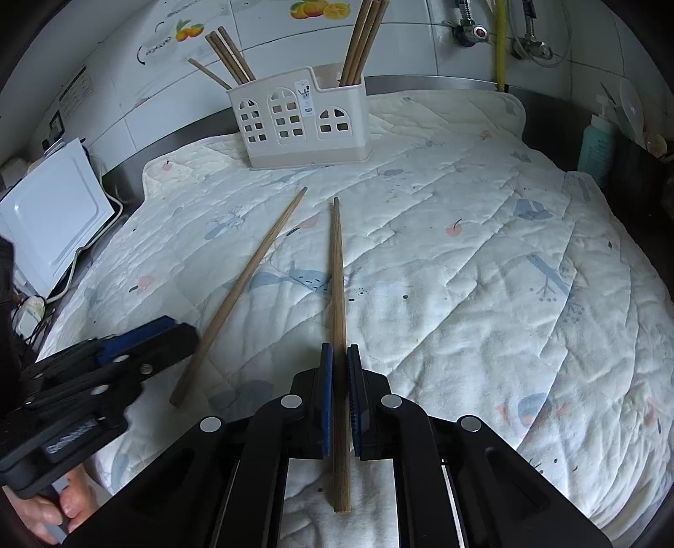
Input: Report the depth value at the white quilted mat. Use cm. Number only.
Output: 14.5
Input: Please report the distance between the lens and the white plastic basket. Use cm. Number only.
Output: 28.2
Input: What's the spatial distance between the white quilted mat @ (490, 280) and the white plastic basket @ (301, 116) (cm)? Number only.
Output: 29.3
